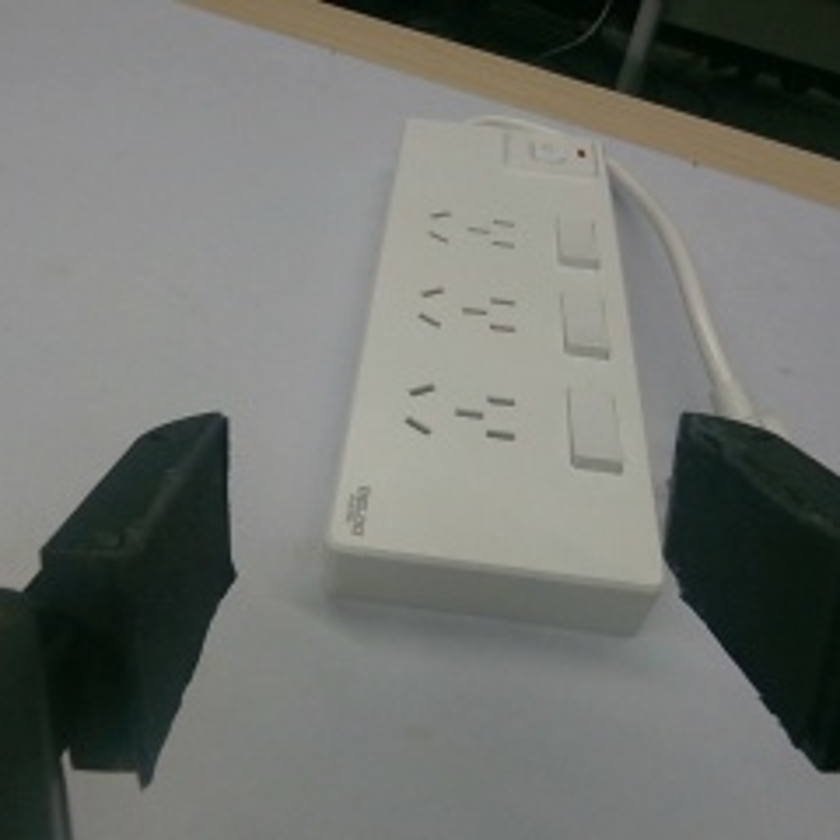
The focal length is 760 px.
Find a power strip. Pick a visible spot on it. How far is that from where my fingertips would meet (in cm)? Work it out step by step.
Where the fingertips would meet: pixel (440, 463), depth ≈ 11.2 cm
Power strip: pixel (505, 369), depth ≈ 23.2 cm
Forward = object depth - fingertip depth = 23.2 - 11.2 = 12.0 cm
Right of the fingertips ≈ 2.9 cm
Down from the fingertips ≈ -2.2 cm
Total distance = √(forward² + right² + down²) = √(12.0² + 2.9² + (-2.2)²) = 12.5 cm
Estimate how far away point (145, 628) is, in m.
0.071
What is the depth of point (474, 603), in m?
0.200
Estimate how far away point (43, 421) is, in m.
0.239
